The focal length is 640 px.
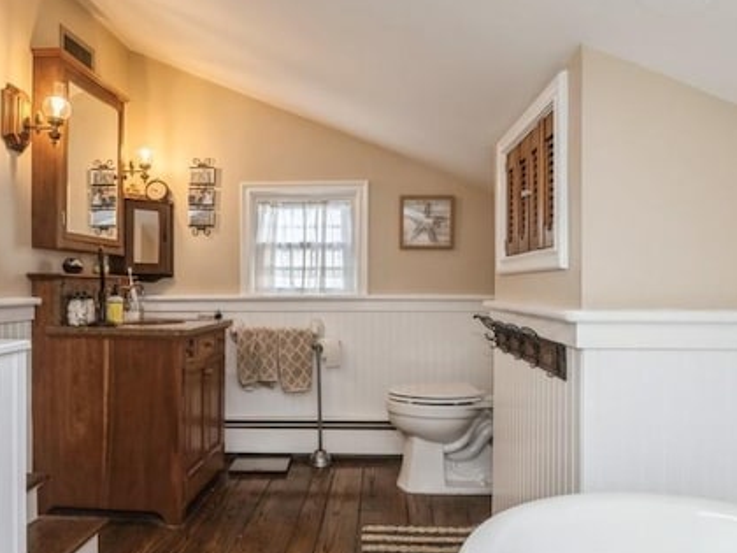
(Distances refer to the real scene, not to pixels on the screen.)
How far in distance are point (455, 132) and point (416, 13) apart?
42.6 inches

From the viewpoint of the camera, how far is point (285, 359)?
3.63 m

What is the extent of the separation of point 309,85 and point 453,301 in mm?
1551

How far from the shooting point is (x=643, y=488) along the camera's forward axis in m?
1.62

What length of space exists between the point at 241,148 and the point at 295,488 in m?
2.00

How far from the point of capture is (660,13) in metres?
1.41

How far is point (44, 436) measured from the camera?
2.65m

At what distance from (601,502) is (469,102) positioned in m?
1.56

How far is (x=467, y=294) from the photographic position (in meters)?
3.87

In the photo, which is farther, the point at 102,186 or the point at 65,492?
the point at 102,186

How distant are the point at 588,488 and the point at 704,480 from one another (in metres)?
0.28

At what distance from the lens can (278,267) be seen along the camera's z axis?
12.7 feet

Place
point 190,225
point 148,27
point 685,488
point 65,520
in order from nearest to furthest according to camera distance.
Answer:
point 685,488 → point 65,520 → point 148,27 → point 190,225

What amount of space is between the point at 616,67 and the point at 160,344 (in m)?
2.00

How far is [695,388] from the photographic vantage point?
5.32 ft

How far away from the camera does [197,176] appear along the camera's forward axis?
3.79 metres

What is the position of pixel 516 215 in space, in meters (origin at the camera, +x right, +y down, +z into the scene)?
(0.55, -0.23, 2.44)

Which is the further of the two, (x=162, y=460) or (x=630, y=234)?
(x=162, y=460)

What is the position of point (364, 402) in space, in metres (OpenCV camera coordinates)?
(-0.03, 0.75, 3.82)

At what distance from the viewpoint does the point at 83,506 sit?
8.78ft

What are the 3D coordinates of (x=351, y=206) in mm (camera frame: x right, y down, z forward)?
(-107, -423, 3894)

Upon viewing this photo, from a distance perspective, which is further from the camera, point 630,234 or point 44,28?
point 44,28

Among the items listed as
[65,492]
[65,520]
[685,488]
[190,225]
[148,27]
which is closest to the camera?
[685,488]
